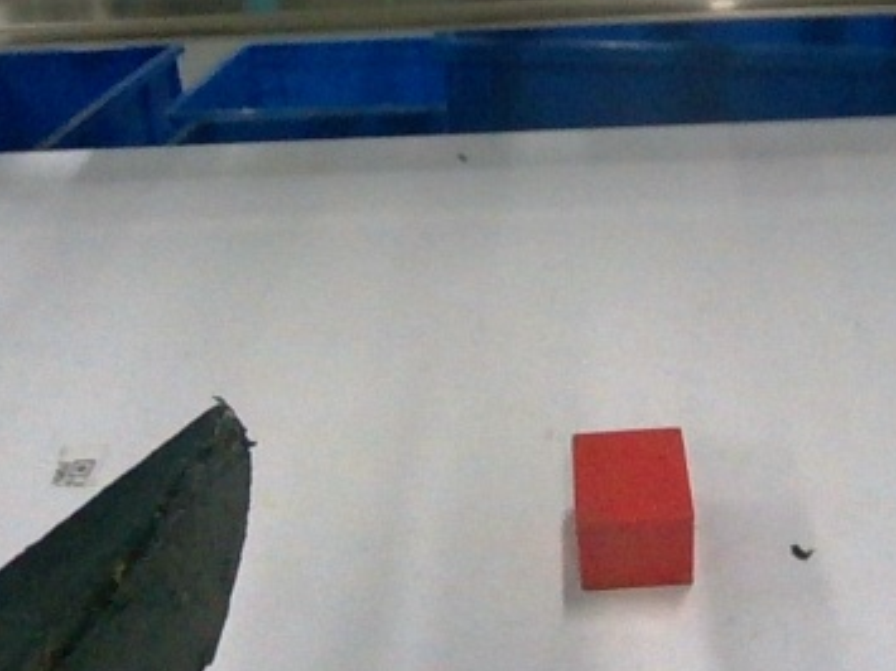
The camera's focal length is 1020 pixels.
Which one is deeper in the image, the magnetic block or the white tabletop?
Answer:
the white tabletop
